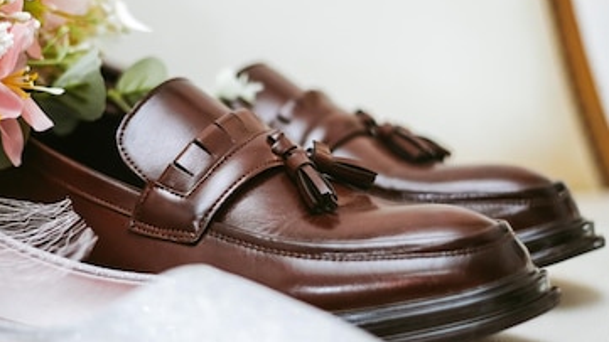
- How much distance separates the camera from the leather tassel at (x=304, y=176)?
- Roughly 61.3 cm.
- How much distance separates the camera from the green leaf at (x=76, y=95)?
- Roughly 69.0 cm.
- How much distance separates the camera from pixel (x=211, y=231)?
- Roughly 60.5 cm.
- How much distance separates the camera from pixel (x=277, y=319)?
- Roughly 49.6 cm.
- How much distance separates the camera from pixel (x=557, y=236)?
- Roughly 71.9 cm.
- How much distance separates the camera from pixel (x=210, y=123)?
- Roughly 62.8 cm.
